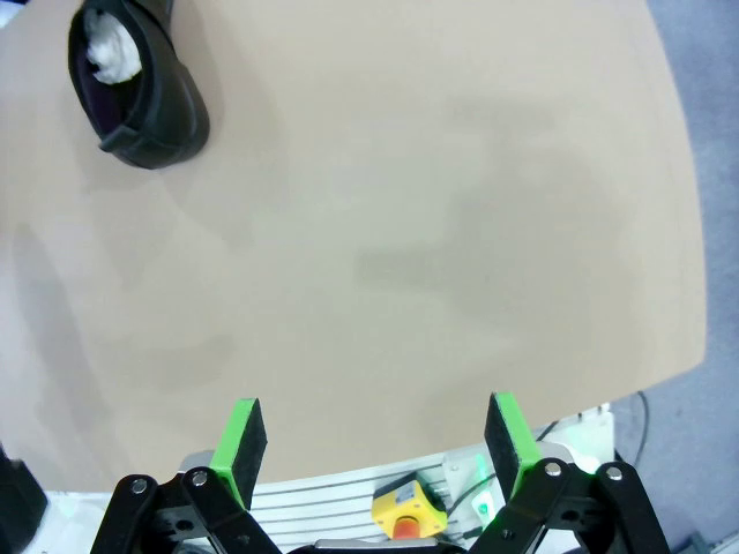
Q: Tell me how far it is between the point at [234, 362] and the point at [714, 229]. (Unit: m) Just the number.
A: 1.566
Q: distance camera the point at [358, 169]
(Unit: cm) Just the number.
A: 30.4
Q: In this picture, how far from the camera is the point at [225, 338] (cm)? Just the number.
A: 34.9
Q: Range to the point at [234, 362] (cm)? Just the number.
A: 35.4
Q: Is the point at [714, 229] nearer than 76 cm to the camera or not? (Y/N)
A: N
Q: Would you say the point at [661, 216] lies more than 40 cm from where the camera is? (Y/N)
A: N
